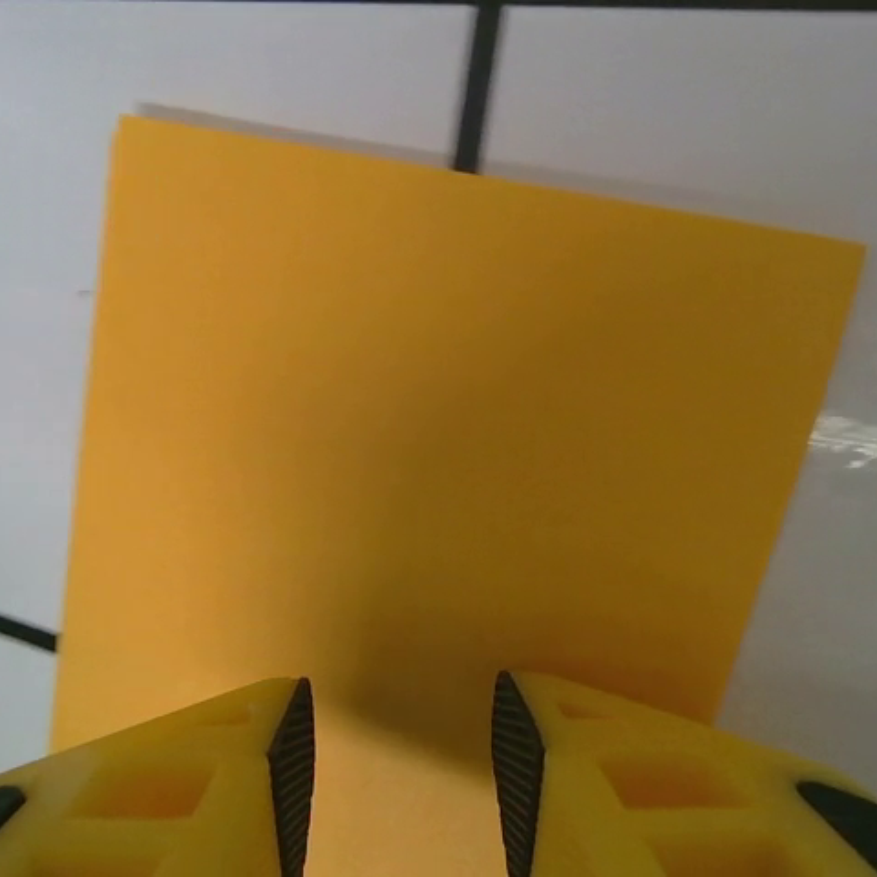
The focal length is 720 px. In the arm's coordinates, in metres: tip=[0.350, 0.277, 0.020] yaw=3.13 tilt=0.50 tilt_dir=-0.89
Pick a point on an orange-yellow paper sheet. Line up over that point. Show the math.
Orange-yellow paper sheet: pixel (432, 428)
Going straight down, the gripper lands at: (418, 693)
Gap right in the image: about 0.004 m
Gap up in the image: about 0.036 m
Image right, in the arm's axes = (cos(yaw), sin(yaw)) = (cos(3.13), sin(3.13)) = (-1.000, 0.012)
Image up, in the arm's axes = (-sin(yaw), cos(yaw)) = (-0.012, -1.000)
Move = gap right * image right + gap up * image up = 0.004 * (-1.000, 0.012) + 0.036 * (-0.012, -1.000) = (-0.004, -0.036) m
Target = tip + move = (0.350, 0.277) + (-0.004, -0.036) = (0.346, 0.241) m
Distance to move = sqrt((-0.004)^2 + (-0.036)^2) = 0.036 m
Already lined up (within 0.02 m)? 0.036 >= 0.02, so no
